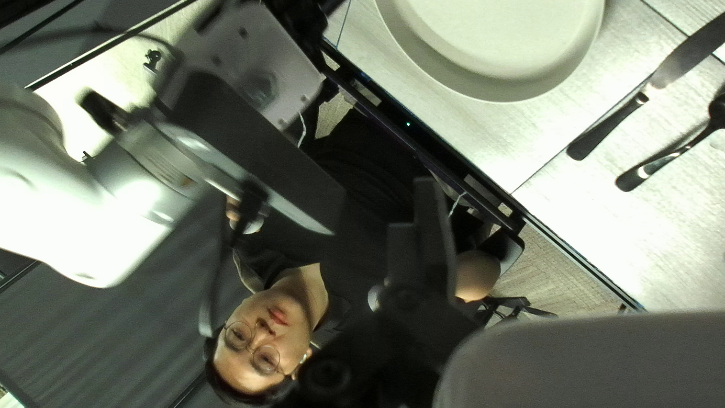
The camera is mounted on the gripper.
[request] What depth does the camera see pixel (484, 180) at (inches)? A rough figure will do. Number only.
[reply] 27
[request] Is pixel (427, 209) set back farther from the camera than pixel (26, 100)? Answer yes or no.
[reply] No.
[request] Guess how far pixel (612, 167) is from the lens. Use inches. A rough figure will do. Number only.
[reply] 21
